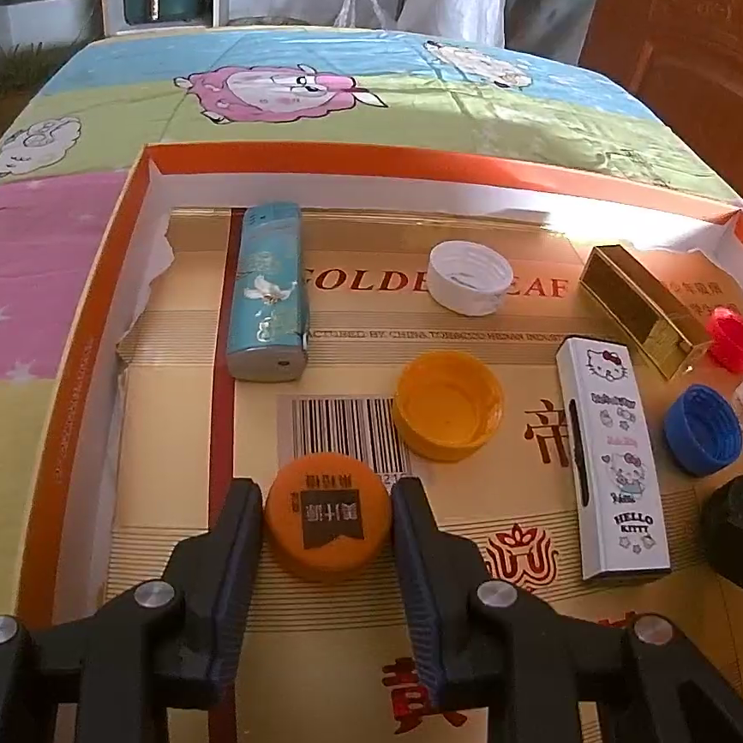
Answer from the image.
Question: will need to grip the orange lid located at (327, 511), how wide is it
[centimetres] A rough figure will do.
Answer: 3 cm

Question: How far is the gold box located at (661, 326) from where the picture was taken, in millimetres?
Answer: 165 mm

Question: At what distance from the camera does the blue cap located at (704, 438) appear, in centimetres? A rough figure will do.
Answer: 14 cm

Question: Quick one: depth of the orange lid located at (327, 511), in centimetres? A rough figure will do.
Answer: 12 cm

